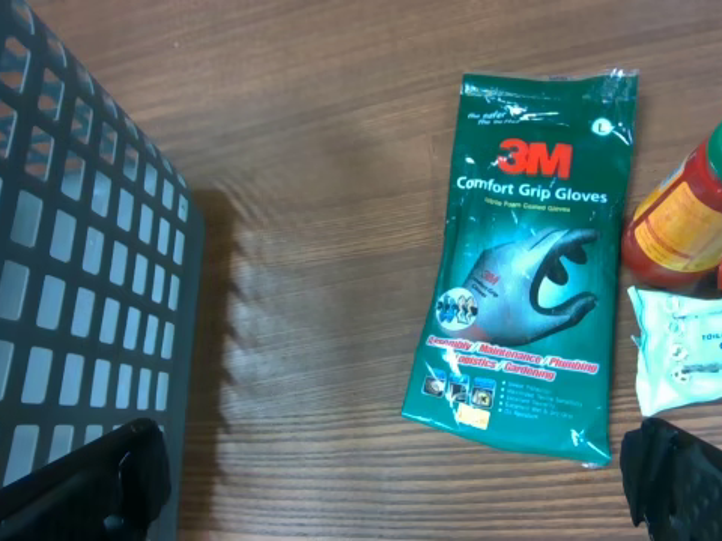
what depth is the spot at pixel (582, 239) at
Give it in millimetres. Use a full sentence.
Measured from the camera, the spot at pixel (582, 239) is 342 mm away.
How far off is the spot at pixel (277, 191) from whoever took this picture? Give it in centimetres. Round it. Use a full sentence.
The spot at pixel (277, 191) has a depth from the camera of 44 cm.
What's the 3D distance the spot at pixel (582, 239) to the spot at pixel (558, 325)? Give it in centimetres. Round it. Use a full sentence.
The distance of the spot at pixel (582, 239) from the spot at pixel (558, 325) is about 7 cm.
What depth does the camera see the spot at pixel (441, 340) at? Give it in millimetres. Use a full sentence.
From where the picture was taken, the spot at pixel (441, 340) is about 344 mm away.
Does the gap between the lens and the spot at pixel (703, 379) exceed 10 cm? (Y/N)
Y
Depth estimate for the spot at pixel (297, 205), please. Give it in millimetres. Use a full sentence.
The spot at pixel (297, 205) lies at roughly 434 mm from the camera.
